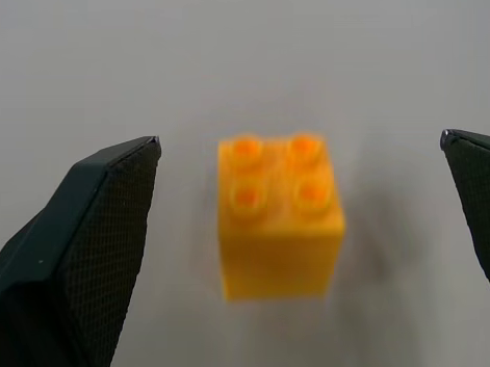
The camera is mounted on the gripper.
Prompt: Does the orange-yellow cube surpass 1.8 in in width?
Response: No.

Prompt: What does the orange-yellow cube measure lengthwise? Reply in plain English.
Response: I'd say 1.9 in.

